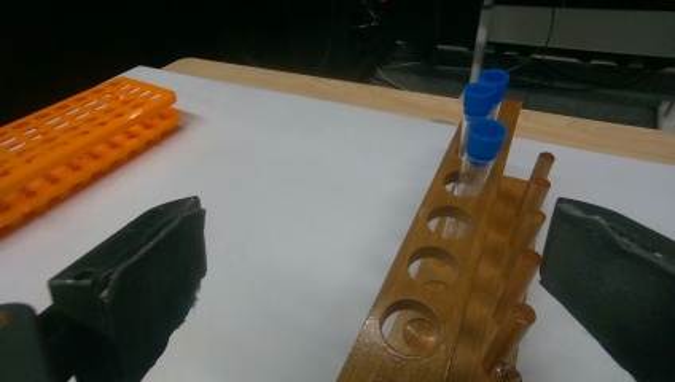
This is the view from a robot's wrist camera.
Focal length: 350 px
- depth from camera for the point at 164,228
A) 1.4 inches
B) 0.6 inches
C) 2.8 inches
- C
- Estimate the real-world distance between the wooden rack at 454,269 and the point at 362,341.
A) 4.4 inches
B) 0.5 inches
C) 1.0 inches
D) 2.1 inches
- D
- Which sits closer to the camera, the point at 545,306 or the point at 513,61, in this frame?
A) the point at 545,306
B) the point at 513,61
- A
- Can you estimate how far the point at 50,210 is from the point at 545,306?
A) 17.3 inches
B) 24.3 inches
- A
